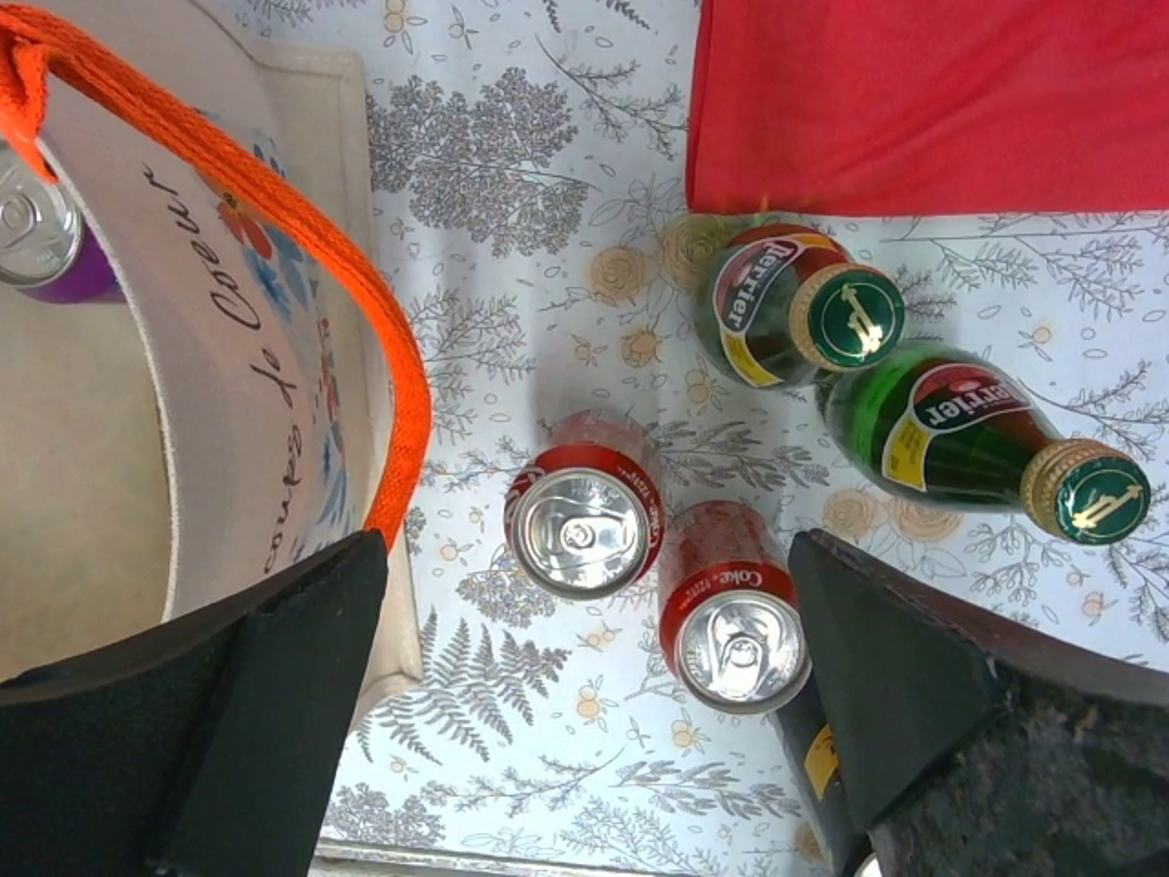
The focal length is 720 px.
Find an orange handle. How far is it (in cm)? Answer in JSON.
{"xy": [39, 41], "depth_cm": 14.0}
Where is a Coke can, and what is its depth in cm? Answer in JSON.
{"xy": [581, 510], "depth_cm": 27.4}
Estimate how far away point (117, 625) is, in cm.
36.7
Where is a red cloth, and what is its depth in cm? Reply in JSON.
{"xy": [853, 108], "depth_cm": 33.1}
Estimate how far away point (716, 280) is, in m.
0.271
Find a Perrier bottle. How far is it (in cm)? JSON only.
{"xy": [936, 424], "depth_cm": 25.0}
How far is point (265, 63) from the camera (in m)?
0.356
